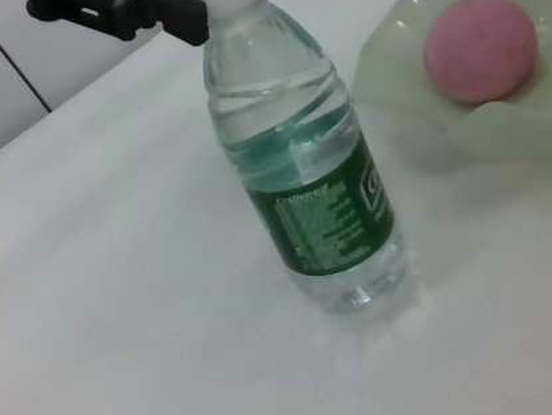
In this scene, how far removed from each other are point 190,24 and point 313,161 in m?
0.076

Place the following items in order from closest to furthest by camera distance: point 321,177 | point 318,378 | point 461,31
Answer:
point 321,177 → point 318,378 → point 461,31

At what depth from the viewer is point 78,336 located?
0.517m

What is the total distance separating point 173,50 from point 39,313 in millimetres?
359

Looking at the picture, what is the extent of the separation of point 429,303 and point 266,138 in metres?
0.124

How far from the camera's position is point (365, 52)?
50.1cm

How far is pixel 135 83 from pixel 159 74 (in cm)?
2.9

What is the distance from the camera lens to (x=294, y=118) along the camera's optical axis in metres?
0.333

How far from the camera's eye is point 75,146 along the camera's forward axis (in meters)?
0.752

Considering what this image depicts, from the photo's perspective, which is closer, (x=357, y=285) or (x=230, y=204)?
(x=357, y=285)

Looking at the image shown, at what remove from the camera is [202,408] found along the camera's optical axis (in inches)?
16.42

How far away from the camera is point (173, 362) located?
0.456 metres

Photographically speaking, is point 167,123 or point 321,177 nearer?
point 321,177

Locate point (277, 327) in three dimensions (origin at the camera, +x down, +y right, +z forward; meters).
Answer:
(0.064, 0.001, 0.436)

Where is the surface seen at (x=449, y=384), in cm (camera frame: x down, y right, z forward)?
(7.7, 7.5, 35.6)

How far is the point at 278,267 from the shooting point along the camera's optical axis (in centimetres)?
47.4

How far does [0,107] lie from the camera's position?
2.749ft

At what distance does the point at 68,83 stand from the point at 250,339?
1.697 ft

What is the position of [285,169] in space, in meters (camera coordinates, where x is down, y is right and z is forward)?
(-0.016, 0.004, 0.344)

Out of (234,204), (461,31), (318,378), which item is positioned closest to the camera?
(318,378)

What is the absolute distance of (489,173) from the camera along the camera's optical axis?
0.449 metres

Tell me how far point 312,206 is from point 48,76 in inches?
22.70
